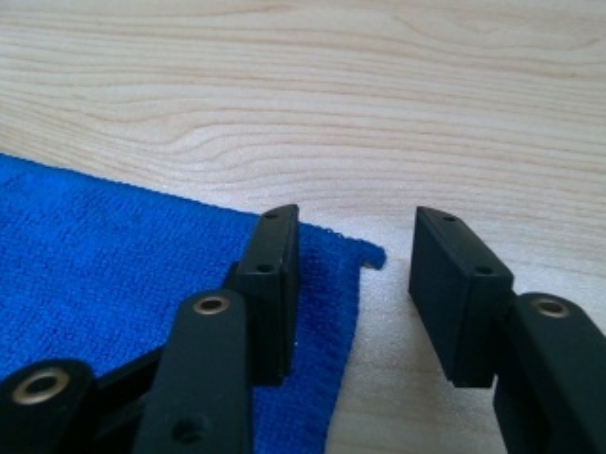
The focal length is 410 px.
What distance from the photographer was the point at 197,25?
174mm

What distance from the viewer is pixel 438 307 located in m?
0.080

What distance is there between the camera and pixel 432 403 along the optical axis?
98 mm

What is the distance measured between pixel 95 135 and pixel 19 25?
84mm

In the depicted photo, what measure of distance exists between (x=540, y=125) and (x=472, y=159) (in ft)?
0.091

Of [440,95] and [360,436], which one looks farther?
[440,95]

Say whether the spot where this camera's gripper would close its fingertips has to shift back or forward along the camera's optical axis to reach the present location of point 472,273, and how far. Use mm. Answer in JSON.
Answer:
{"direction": "back", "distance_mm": 43}

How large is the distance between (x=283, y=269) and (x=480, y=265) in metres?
0.035

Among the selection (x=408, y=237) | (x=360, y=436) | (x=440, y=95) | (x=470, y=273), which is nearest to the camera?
(x=470, y=273)

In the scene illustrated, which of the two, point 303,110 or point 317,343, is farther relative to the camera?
point 303,110

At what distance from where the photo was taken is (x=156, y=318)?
111 mm

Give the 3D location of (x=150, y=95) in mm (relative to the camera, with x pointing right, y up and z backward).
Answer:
(-57, 49, -156)

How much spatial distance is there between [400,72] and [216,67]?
0.230ft

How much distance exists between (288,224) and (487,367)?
0.048 m

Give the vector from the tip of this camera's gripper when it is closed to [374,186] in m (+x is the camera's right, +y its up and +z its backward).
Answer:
(0.008, 0.019, -0.015)

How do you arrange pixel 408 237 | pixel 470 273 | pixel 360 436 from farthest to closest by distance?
pixel 408 237 → pixel 360 436 → pixel 470 273

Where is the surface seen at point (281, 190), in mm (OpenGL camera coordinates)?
(-7, 12, -130)

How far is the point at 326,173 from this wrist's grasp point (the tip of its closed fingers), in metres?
0.032

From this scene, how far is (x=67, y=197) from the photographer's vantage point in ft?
0.431

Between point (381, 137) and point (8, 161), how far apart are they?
0.413ft

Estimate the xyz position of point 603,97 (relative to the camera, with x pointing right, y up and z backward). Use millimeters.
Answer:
(103, 45, -135)

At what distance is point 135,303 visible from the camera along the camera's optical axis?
0.369ft

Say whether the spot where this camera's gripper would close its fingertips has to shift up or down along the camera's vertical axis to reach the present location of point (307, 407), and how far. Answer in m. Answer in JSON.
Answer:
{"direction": "down", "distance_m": 0.037}

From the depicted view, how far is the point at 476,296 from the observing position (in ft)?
0.227

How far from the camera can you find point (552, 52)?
0.147 meters

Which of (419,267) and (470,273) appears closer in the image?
(470,273)

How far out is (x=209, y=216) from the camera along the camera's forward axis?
12.4 cm
